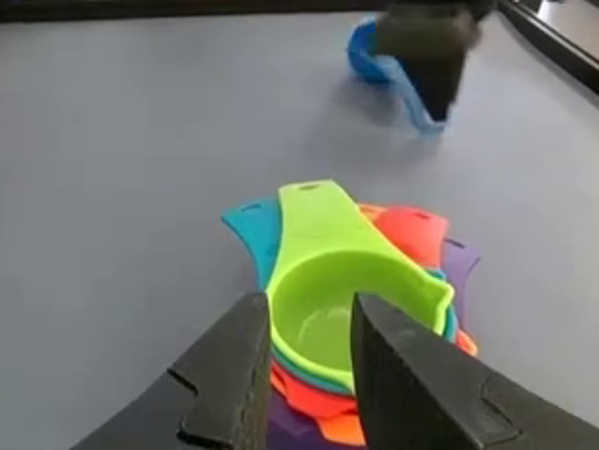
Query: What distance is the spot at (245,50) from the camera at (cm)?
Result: around 55.4 centimetres
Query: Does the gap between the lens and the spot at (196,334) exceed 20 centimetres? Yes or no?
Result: yes
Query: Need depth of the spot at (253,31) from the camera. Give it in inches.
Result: around 23.2 inches
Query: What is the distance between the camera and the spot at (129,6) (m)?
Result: around 0.588 metres
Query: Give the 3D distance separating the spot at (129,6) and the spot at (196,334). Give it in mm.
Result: around 403 millimetres
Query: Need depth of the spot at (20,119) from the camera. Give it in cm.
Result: around 43.8 centimetres
